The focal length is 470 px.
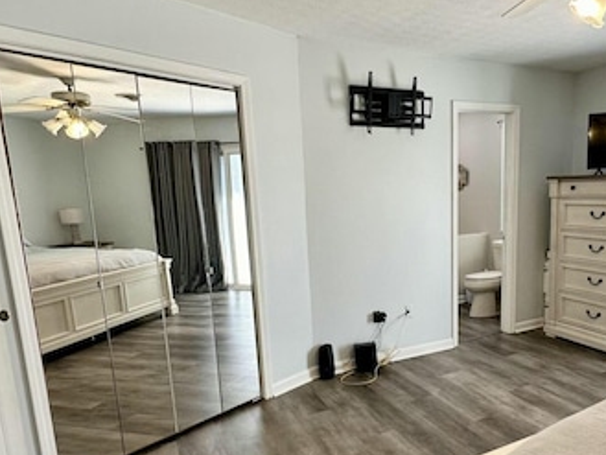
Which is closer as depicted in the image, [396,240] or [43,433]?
[43,433]

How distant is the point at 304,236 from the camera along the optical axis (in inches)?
127

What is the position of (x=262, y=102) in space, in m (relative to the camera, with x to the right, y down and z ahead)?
(-0.20, -0.73, 3.01)

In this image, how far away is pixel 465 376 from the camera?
3110mm

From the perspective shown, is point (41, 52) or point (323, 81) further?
point (323, 81)

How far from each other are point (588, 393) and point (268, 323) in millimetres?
2139

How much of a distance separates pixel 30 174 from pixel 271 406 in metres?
1.78

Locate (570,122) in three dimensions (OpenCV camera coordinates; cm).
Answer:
(250, -98, 404)

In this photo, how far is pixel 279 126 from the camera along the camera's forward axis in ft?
10.1

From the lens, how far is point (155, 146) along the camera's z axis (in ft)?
8.70

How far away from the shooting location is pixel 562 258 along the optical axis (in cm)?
359

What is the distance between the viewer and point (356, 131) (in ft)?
11.0

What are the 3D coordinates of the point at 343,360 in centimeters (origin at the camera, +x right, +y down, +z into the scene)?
(33, 101, 343)

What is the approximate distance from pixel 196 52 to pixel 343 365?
2228mm

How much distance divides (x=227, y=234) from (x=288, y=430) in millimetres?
1198

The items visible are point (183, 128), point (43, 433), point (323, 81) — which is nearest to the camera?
point (43, 433)

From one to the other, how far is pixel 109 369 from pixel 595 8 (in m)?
2.67

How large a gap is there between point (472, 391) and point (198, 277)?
1.87m

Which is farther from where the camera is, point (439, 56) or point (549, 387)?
point (439, 56)

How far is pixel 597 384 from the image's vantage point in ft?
9.00

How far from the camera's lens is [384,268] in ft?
11.4

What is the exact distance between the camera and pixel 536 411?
2495 millimetres

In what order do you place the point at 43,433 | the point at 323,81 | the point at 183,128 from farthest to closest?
the point at 323,81 → the point at 183,128 → the point at 43,433
